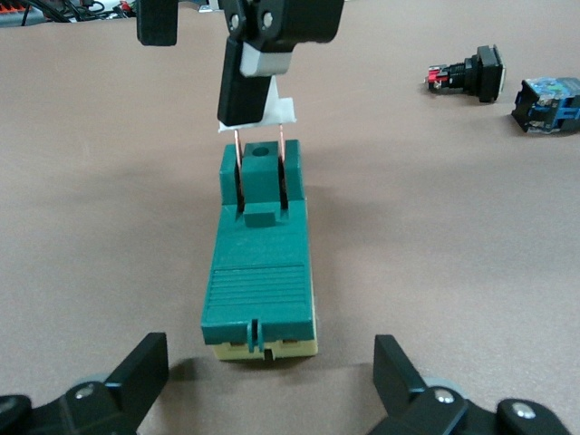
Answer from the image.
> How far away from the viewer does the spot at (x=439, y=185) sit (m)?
Roughly 0.232 m
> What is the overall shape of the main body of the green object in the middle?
It is roughly a long rectangular block.
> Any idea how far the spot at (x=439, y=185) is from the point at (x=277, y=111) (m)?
Roughly 0.121 m
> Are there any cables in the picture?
Yes, some black cables are visible in the top left corner.
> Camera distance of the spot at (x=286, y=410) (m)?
Roughly 0.136 m
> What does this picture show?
A green and cream plastic part with two copper-colored prongs sits on a beige surface among black robotic gripper parts, with two small components off to the upper right.
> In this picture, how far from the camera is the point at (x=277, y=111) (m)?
Roughly 0.183 m
